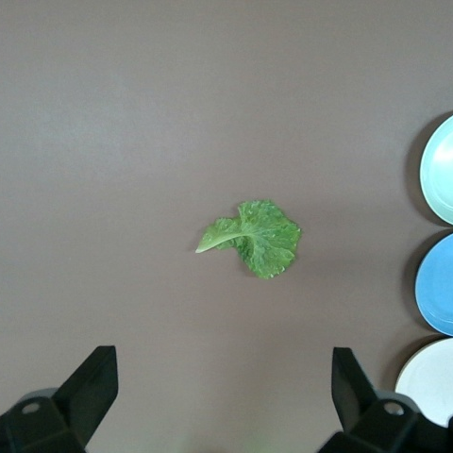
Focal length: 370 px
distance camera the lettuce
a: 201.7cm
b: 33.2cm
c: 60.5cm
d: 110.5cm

c

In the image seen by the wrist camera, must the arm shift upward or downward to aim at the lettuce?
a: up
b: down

a

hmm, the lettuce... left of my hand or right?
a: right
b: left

a

